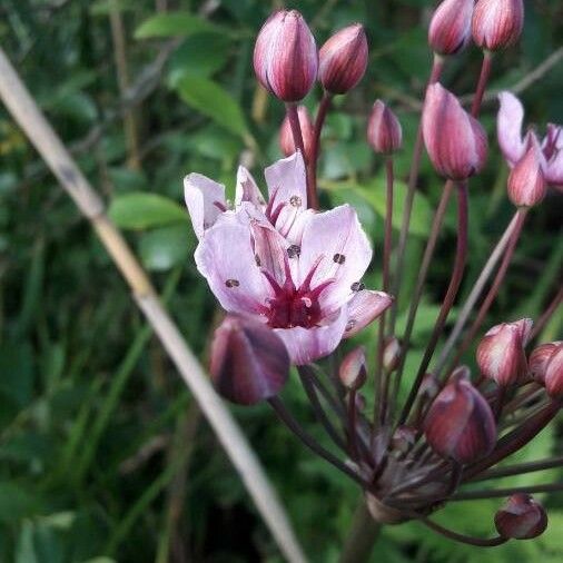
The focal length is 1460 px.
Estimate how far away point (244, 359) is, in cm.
15.2
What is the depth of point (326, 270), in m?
0.18
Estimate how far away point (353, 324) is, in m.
0.17
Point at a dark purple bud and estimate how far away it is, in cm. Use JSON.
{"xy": [461, 423], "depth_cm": 16.0}
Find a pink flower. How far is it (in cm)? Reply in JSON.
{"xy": [285, 259], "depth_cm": 17.9}
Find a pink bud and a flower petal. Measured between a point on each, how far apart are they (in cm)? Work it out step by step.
Pink bud: at (452, 136), depth: about 17.3 cm
Flower petal: at (335, 254), depth: about 17.7 cm
Offset across the image: about 2.0 cm
Depth offset = 17.7 - 17.3 = 0.4 cm
Total distance = sqrt(offset across the image^2 + depth offset^2) = sqrt(2.0^2 + 0.4^2) = 2.0 cm
